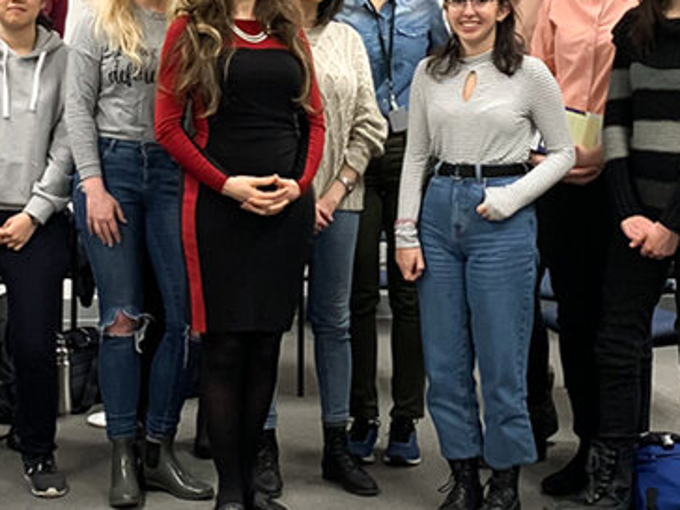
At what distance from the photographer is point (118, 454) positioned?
435 centimetres

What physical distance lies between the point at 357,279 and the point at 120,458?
875mm

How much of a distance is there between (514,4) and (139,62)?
1052 mm

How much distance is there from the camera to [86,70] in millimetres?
4233

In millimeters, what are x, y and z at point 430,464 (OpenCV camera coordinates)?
(258, 605, 4807)

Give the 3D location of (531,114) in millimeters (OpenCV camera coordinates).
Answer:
(462, -342, 4006)

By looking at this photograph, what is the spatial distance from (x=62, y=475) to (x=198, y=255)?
94cm

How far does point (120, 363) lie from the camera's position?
433 centimetres

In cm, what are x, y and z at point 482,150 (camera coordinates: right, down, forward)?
(34, -25, 396)

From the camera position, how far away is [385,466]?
4801 mm

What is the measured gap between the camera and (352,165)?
432cm

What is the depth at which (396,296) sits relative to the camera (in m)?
4.73

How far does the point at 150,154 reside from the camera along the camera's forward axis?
4221 millimetres

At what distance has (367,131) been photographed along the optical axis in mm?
4329

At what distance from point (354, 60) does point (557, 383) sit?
2.32m

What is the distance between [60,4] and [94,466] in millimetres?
1374

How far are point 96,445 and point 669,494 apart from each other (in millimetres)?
1801

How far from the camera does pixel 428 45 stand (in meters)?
4.71
